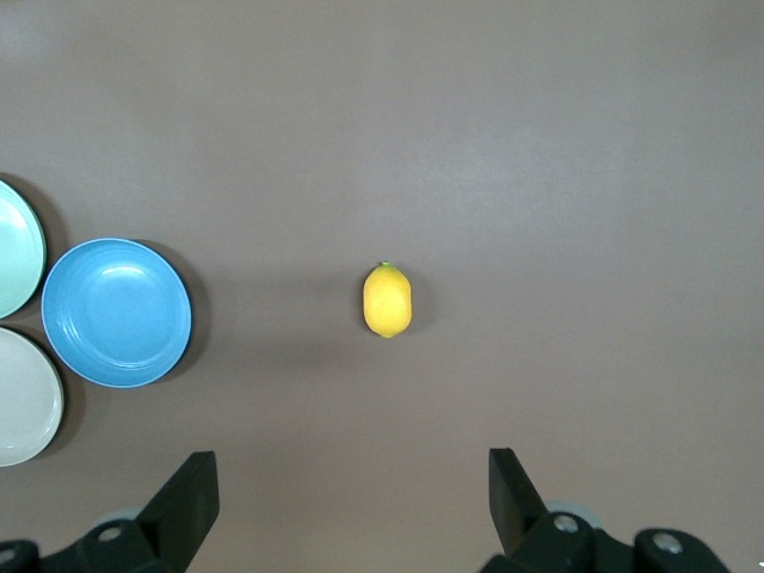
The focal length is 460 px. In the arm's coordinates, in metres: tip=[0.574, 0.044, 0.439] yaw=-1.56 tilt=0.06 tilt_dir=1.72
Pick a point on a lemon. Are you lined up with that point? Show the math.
Lemon: pixel (386, 287)
Spot straight below the gripper: (391, 299)
Error right in the image ~ -0.007 m
Error up in the image ~ 0.014 m
Image right, in the arm's axes = (cos(yaw), sin(yaw)) = (cos(-1.56), sin(-1.56)) = (0.011, -1.000)
Image up, in the arm's axes = (-sin(yaw), cos(yaw)) = (1.000, 0.011)
Move = error right * image right + error up * image up = -0.007 * (0.011, -1.000) + 0.014 * (1.000, 0.011) = (0.014, 0.007) m
Target = tip + move = (0.574, 0.044) + (0.014, 0.007) = (0.588, 0.051) m
Distance to move = sqrt(0.014**2 + 0.007**2) = 0.016 m
Lined up (within 0.02 m)? 0.016 < 0.02, so yes
